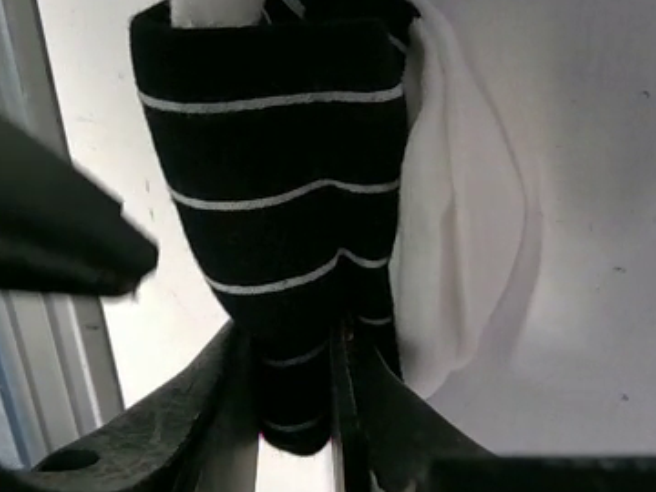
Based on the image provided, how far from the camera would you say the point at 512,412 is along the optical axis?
0.473 feet

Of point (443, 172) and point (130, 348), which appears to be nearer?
point (443, 172)

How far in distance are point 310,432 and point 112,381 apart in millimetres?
127

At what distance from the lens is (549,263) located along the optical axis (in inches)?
5.00

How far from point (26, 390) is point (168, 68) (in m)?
0.220

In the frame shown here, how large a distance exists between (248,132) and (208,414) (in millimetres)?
42

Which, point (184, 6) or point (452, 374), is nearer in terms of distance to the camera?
point (184, 6)

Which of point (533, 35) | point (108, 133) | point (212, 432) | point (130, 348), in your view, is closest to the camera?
point (212, 432)

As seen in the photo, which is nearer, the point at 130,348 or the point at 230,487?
the point at 230,487

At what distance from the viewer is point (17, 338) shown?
10.69 inches

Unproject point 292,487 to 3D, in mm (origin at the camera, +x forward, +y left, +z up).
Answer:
(201, 10, -68)

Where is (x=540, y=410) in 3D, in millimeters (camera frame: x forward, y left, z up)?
(140, -41, -32)

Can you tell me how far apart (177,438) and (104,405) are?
0.182 m

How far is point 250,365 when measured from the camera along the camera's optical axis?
0.429 feet

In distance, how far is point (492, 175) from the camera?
123 millimetres

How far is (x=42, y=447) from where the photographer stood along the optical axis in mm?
296

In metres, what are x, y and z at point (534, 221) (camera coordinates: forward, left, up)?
(0.126, -0.036, 0.004)

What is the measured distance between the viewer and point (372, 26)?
0.347 ft

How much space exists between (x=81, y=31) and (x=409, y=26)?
10.2 cm

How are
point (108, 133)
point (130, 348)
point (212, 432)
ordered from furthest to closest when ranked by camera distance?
point (130, 348), point (108, 133), point (212, 432)

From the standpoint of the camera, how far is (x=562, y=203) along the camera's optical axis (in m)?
0.121

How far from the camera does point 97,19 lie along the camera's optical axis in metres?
0.177

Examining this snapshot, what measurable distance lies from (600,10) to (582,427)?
0.076 m
